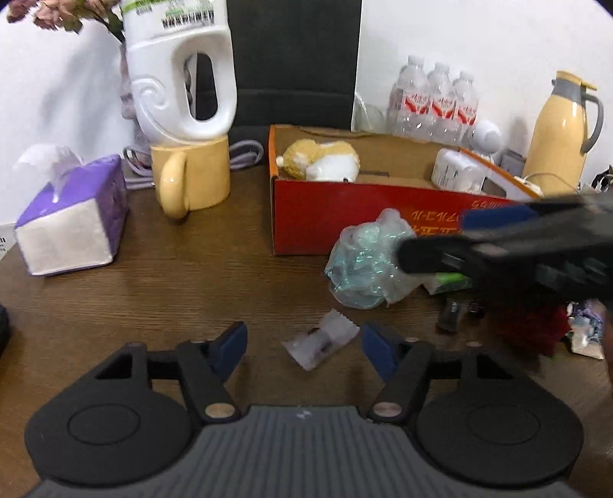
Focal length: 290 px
The spot at (211,140) and the spot at (131,168): which is further from the camera? Format: JSON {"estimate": "spot at (131,168)"}
The spot at (190,303) and the spot at (203,184): which is further from the camera? Format: JSON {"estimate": "spot at (203,184)"}
The spot at (415,303) and the spot at (174,170): which is further from the camera? Format: JSON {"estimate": "spot at (174,170)"}
